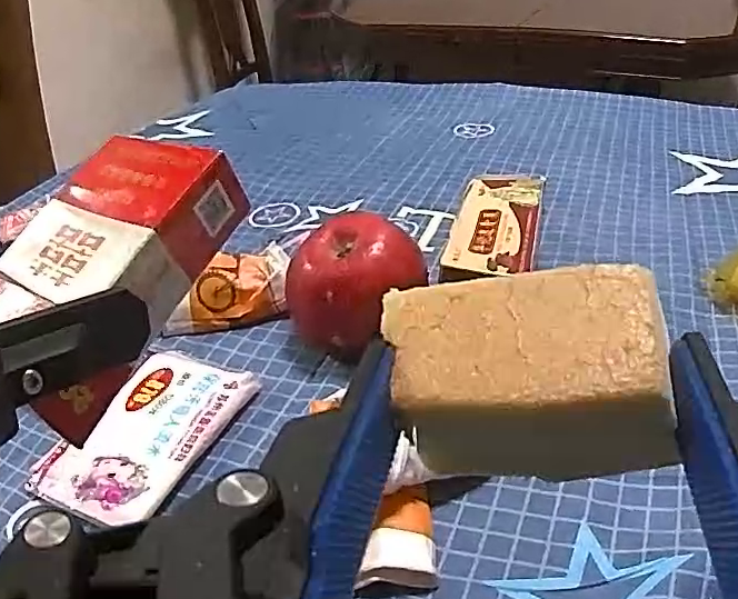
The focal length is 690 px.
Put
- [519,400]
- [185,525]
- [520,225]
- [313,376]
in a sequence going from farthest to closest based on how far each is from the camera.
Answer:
[520,225] > [313,376] > [519,400] > [185,525]

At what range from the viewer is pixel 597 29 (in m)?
1.07

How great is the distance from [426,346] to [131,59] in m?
1.89

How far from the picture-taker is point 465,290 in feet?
0.41

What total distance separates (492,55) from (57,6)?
1.09 m

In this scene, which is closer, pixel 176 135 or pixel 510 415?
pixel 510 415

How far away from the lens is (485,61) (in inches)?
44.54

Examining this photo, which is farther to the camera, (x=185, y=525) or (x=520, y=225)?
(x=520, y=225)

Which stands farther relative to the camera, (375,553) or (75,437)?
(375,553)

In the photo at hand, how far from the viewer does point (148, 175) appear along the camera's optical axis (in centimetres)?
18.5

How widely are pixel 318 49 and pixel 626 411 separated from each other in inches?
89.89

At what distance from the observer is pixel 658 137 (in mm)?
594

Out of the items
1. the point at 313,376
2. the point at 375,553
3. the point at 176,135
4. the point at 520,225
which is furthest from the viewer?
the point at 176,135

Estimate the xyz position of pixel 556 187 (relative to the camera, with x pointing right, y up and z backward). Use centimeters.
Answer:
(14.8, 8.8, -52.3)

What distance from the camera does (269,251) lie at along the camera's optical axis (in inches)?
16.38

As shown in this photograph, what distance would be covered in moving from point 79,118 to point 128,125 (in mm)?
200

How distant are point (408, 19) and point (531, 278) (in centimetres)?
122.3

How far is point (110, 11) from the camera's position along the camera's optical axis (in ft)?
5.37

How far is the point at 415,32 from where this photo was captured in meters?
1.17

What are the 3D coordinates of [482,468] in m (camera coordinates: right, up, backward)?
(0.020, -0.032, -0.124)

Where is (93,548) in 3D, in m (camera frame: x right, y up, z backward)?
(-0.037, -0.032, -0.079)

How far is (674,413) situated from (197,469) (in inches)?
9.69

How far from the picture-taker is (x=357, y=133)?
2.200 feet
